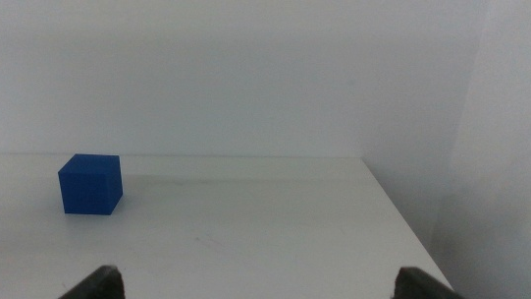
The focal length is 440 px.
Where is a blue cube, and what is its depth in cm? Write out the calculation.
Pixel: (91, 184)
Opposite edges: (60, 184), (122, 184)
Size in pixels = 122 − 60 = 62 px
True size ≈ 7.0 cm
Distance from the camera = focal length × true size / size in pixels = 440 × 7.0 / 62 = 49.7 cm
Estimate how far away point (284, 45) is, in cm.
59.7
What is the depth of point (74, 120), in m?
0.64
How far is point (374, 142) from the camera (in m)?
0.66
